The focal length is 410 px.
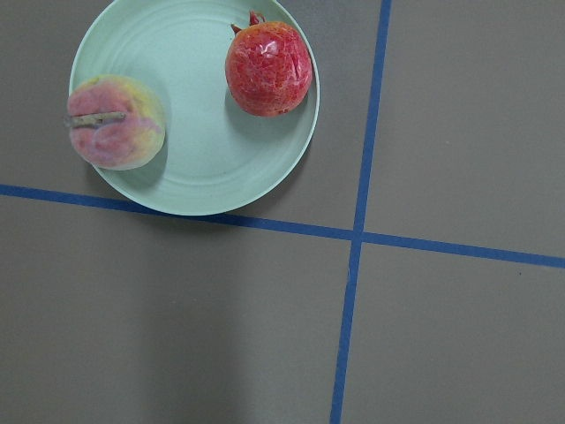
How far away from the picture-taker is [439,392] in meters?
0.40

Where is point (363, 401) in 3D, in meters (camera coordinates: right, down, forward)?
(0.078, 0.184, 0.393)

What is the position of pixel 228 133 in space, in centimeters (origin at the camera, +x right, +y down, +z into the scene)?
(-5.3, -7.4, 39.4)

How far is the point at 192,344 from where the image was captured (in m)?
0.39

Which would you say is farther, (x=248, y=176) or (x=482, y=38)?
(x=482, y=38)

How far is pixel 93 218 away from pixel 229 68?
0.639 ft

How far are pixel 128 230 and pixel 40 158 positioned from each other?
110mm

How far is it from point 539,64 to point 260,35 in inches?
11.47

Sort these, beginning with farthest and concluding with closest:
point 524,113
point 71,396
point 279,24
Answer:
point 524,113, point 71,396, point 279,24

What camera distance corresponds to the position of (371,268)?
0.40 m

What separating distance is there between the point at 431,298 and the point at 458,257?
0.05 meters

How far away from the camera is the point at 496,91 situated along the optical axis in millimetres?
411

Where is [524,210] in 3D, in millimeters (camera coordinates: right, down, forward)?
(242, 0, 406)

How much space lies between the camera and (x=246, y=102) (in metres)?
0.35

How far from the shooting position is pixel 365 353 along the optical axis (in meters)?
0.40

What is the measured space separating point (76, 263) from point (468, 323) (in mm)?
385

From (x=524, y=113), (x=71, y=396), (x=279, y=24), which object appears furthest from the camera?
(x=524, y=113)

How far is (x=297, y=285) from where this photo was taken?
39.6cm

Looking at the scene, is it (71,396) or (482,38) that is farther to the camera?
(482,38)

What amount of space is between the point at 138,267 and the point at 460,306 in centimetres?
31.6

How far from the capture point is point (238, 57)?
333 mm

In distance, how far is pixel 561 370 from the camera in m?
0.40
